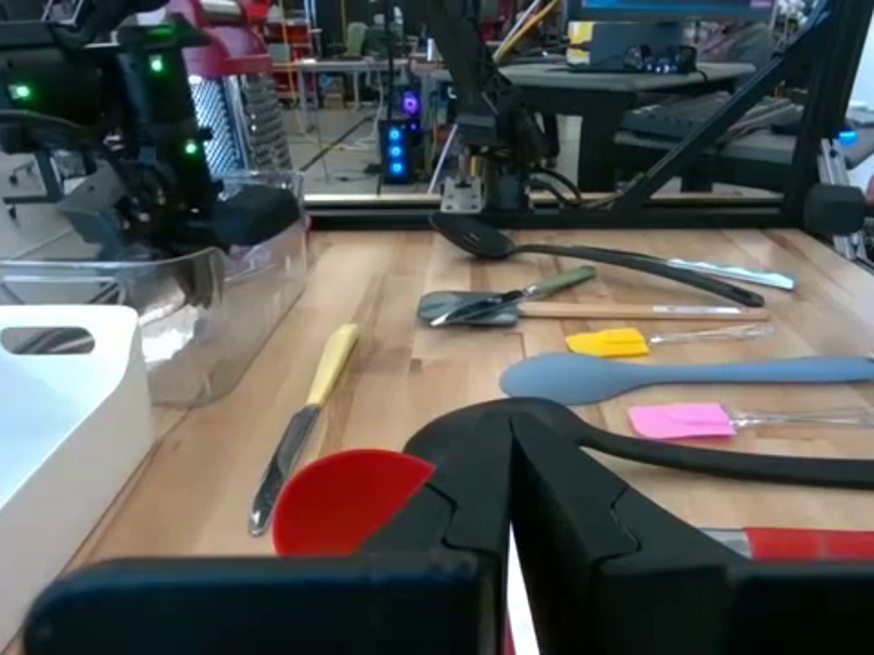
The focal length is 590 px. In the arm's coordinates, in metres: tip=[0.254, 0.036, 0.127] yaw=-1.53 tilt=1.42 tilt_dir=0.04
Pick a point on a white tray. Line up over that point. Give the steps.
White tray: at (10, 435)
Where the gripper would land: below the image
Gap right in the image ≈ -0.241 m
Gap up in the image ≈ 0.151 m
Image right, in the arm's axes = (cos(yaw), sin(yaw)) = (cos(-1.53), sin(-1.53)) = (0.041, -0.999)
Image up, in the arm's axes = (-sin(yaw), cos(yaw)) = (0.999, 0.041)
Move = gap right × image right + gap up × image up = -0.241 × (0.041, -0.999) + 0.151 × (0.999, 0.041) = (0.141, 0.247) m
New position = tip + move = (0.254, 0.036) + (0.141, 0.247) = (0.395, 0.283) m
Distance to move = √(0.141² + 0.247²) = 0.284 m
Lined up before moving (within 0.02 m)? 0.284 ≥ 0.02, so no
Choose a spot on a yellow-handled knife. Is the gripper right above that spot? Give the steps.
Yellow-handled knife: at (337, 346)
Where the gripper would land: below the image
Gap right in the image ≈ -0.080 m
Gap up in the image ≈ 0.213 m
Image right, in the arm's axes = (cos(yaw), sin(yaw)) = (cos(-1.53), sin(-1.53)) = (0.041, -0.999)
Image up, in the arm's axes = (-sin(yaw), cos(yaw)) = (0.999, 0.041)
Move = gap right × image right + gap up × image up = -0.080 × (0.041, -0.999) + 0.213 × (0.999, 0.041) = (0.210, 0.089) m
New position = tip + move = (0.254, 0.036) + (0.210, 0.089) = (0.464, 0.125) m
Distance to move = √(0.210² + 0.089²) = 0.228 m
Lined up (within 0.02 m)? 0.228 ≥ 0.02, so no
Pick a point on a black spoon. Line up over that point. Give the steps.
Black spoon: at (468, 233)
Where the gripper would land: below the image
Gap right in the image ≈ -0.001 m
Gap up in the image ≈ 0.374 m
Image right, in the arm's axes = (cos(yaw), sin(yaw)) = (cos(-1.53), sin(-1.53)) = (0.041, -0.999)
Image up, in the arm's axes = (-sin(yaw), cos(yaw)) = (0.999, 0.041)
Move = gap right × image right + gap up × image up = -0.001 × (0.041, -0.999) + 0.374 × (0.999, 0.041) = (0.374, 0.016) m
New position = tip + move = (0.254, 0.036) + (0.374, 0.016) = (0.628, 0.052) m
Distance to move = √(0.374² + 0.016²) = 0.374 m
Lined up before moving (within 0.02 m)? 0.374 ≥ 0.02, so no
